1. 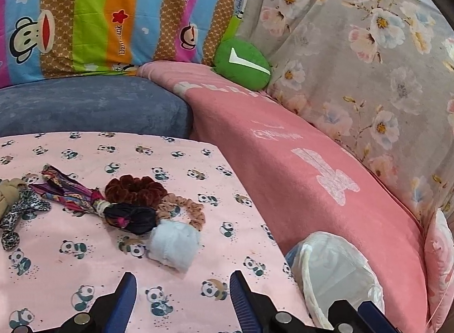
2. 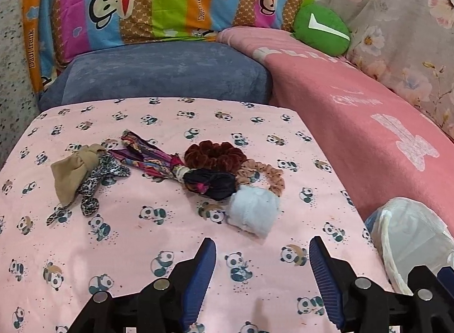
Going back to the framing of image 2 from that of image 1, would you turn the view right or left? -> Left.
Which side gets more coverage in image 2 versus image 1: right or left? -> Left.
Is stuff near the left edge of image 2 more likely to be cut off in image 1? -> Yes.
